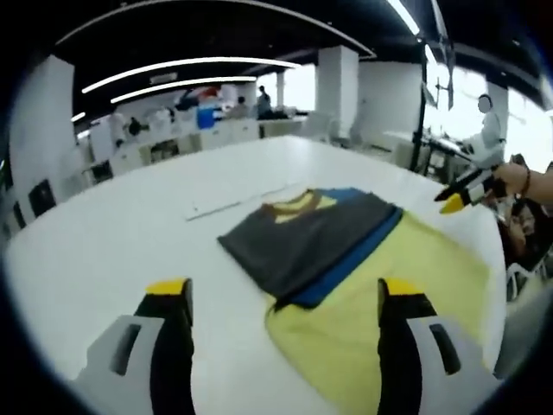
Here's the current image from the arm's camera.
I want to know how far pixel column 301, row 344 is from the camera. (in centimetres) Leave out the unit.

14.1

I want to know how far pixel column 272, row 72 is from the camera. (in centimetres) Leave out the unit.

527.5

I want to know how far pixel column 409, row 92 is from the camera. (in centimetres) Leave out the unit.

295.3

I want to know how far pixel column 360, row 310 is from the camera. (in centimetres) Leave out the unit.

17.0

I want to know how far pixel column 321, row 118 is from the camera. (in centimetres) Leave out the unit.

245.4

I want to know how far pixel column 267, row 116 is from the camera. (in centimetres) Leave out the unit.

257.5

